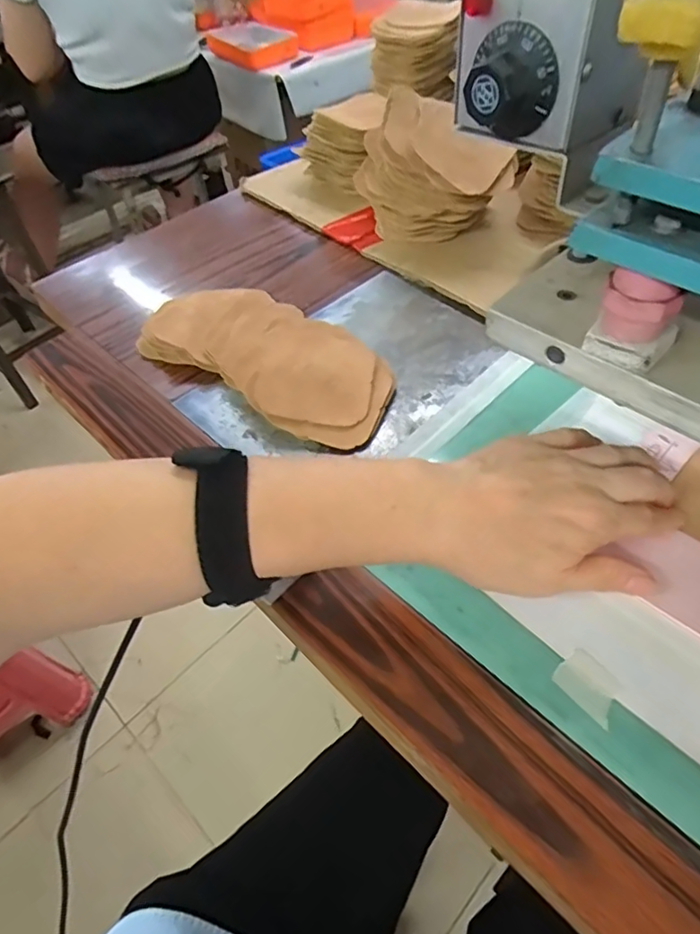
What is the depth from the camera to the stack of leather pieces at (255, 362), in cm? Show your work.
Edge pixels: (161, 305), (384, 417)
Physical size across the view: about 19.6 cm
Size in the image = sqrt((384 - 161)^2 + (417 - 305)^2) = 250 px
Focal length: about 570 px
Depth = focal length * physical size / size in the image = 570 * 19.6 / 250 = 44.7 cm
